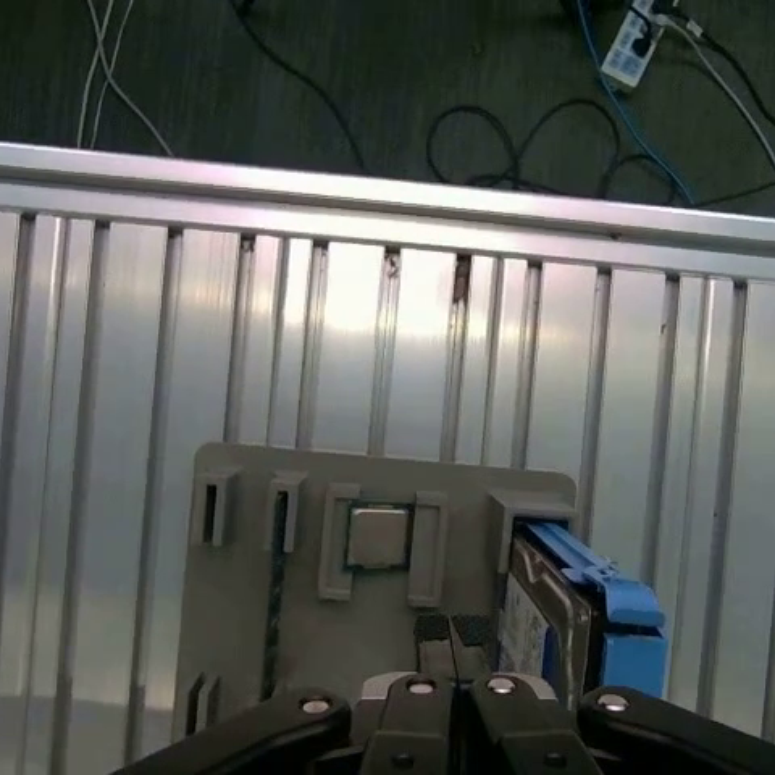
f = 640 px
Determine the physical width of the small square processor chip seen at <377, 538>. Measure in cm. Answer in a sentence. The small square processor chip seen at <377, 538> measures 3.2 cm across.
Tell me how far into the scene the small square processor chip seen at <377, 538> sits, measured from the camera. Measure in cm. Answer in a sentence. The small square processor chip seen at <377, 538> appears at a camera distance of 33.6 cm.
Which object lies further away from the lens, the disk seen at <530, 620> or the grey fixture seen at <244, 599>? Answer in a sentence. For the disk seen at <530, 620> versus the grey fixture seen at <244, 599>, the deeper object is the grey fixture.
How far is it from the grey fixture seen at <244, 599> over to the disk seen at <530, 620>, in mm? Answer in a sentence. The segment joining the grey fixture seen at <244, 599> and the disk seen at <530, 620> has a length of 158 mm.
